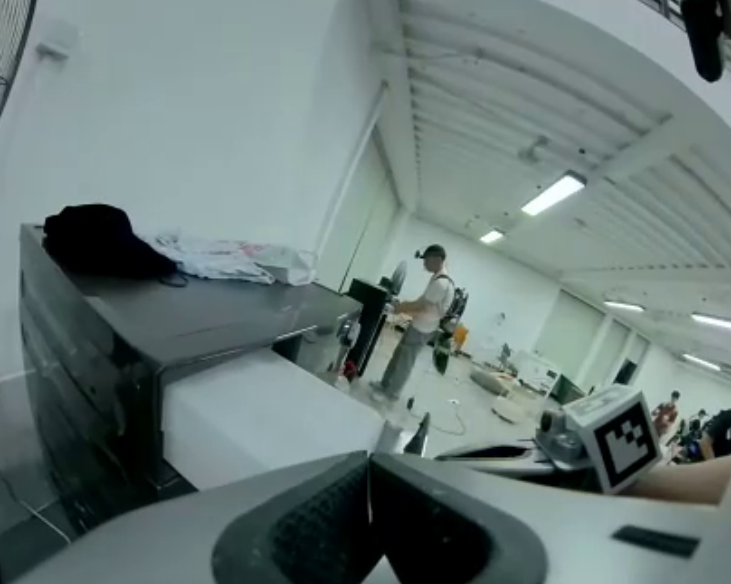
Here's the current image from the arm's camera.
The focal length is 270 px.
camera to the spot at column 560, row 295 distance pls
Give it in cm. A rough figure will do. About 467 cm
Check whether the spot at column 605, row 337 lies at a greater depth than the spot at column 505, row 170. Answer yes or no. Yes
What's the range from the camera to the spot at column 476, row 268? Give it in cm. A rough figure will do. About 507 cm
